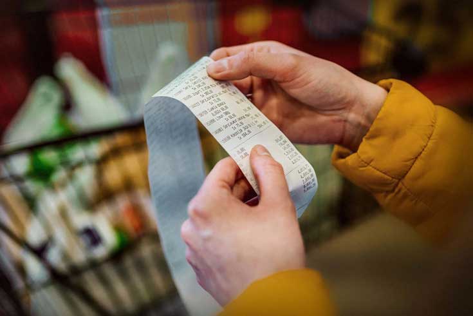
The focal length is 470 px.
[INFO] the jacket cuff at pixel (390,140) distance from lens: 46.8 cm.
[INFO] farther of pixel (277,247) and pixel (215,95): Pixel (215,95).
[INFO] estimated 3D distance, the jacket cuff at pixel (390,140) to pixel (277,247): 18.6 cm.
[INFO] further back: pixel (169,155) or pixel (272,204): Pixel (169,155).
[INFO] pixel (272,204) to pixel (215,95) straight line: 11.9 cm.
